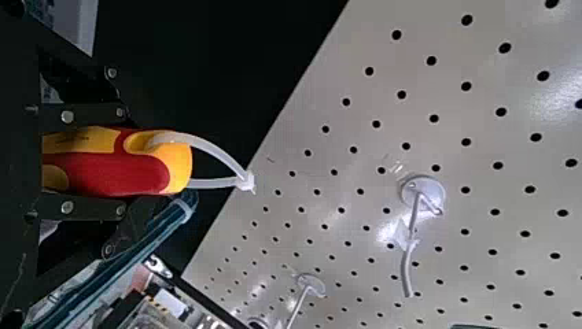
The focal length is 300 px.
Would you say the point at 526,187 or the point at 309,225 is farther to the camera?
the point at 309,225

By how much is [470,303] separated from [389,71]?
9.22 inches

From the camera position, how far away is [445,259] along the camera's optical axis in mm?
267

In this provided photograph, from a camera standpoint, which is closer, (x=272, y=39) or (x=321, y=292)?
(x=272, y=39)

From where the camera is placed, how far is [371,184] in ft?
0.85

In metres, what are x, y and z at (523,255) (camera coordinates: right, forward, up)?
(0.189, 0.240, -0.075)

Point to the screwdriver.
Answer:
(147, 180)

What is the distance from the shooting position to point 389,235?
10.87 inches

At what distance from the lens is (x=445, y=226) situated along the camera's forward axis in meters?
0.25

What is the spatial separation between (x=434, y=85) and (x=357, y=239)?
0.16 metres

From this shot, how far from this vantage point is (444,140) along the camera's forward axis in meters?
0.22

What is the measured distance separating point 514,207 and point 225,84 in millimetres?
257

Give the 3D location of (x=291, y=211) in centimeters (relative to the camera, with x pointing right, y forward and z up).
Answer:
(0.0, 30.5, -5.0)

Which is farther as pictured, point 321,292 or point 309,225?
point 321,292

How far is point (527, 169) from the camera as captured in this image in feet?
0.69

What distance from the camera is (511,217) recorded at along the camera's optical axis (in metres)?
0.23

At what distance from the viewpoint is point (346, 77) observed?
223mm

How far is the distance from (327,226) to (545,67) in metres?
0.21
